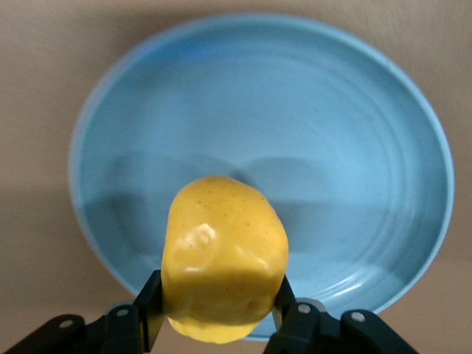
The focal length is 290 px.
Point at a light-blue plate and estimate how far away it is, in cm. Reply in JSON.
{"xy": [369, 133], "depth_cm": 14.7}
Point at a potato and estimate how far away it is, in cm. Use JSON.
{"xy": [223, 269], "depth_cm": 12.2}
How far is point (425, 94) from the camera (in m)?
0.14
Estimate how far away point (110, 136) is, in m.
0.16
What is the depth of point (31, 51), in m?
0.15
